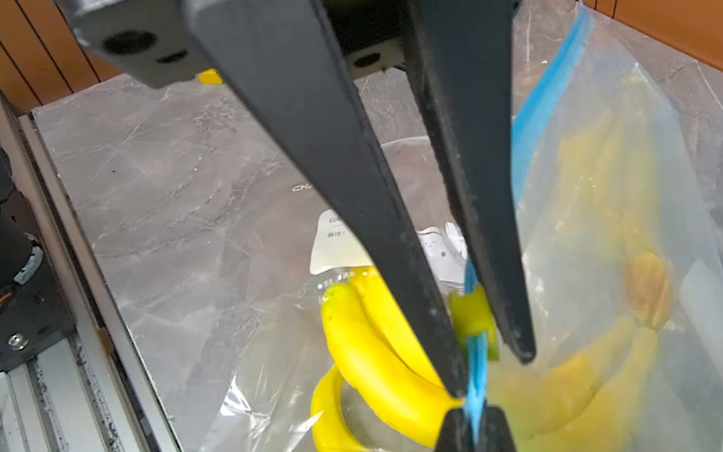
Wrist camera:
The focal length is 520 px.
1. the depth at pixel (2, 247)?
530 millimetres.
2. Give me the depth of pixel (485, 241).
93 millimetres.
3. Tell me the distance between the camera and pixel (248, 300).
506 millimetres.
4. Which is nearest the camera out of pixel (137, 45) and pixel (33, 270)?
Pixel (137, 45).
5. Pixel (33, 270) to pixel (248, 300), how far?
200 millimetres.
6. Estimate how far from the lens pixel (147, 274) is.
544 millimetres.
7. From this vantage point, how far off is pixel (170, 279)?
536 millimetres.
